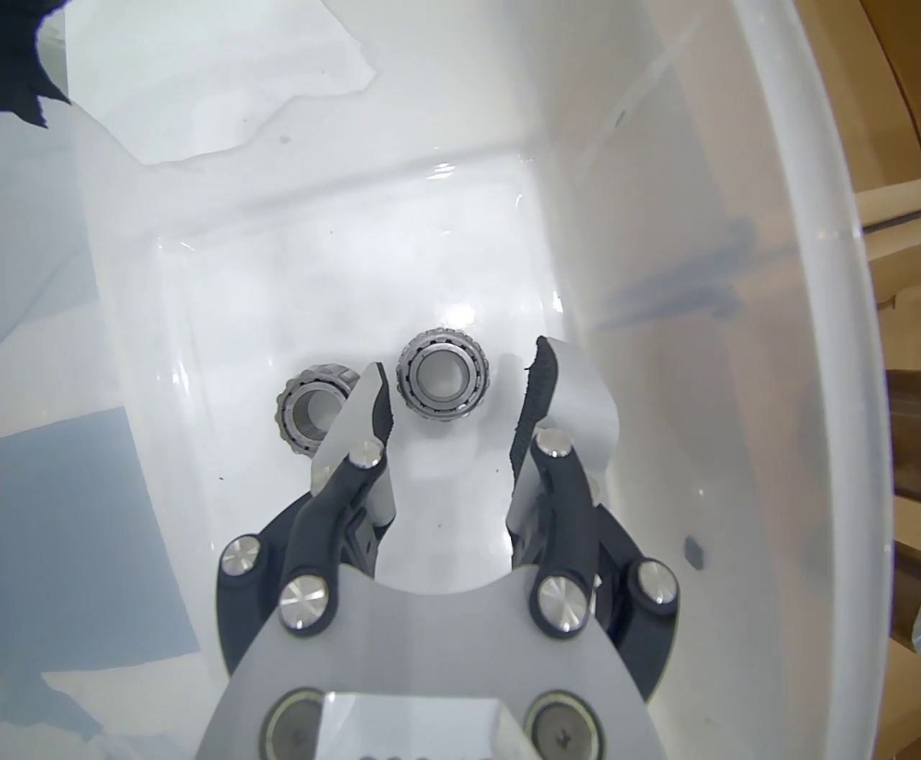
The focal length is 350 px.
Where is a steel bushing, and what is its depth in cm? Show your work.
Pixel: (442, 371)
Endpoints: (397, 374), (488, 374)
Apparent size = 488 − 397 = 91 px
Physical size ≈ 3.5 cm
Distance from the camera = focal length × physical size ÷ apparent size = 350 × 3.5 ÷ 91 = 13.5 cm
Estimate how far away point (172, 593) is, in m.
0.149
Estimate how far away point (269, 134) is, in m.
0.144
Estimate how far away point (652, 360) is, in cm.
10.0
